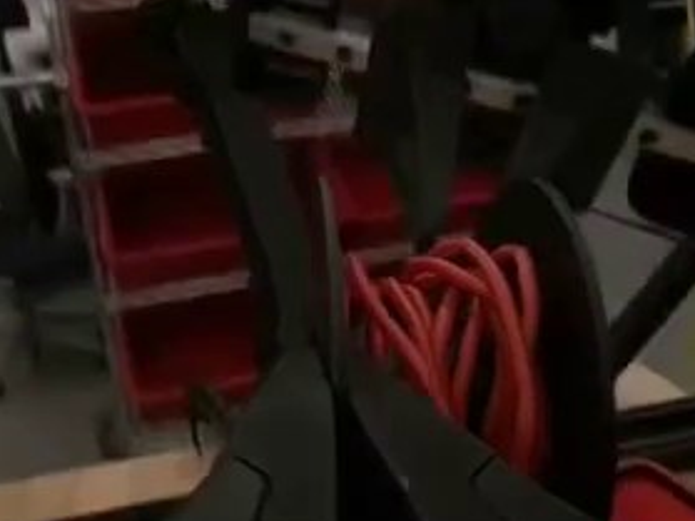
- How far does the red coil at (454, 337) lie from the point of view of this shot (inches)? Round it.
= 5
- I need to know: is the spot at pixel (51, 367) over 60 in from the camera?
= yep
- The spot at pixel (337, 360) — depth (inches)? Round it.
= 4
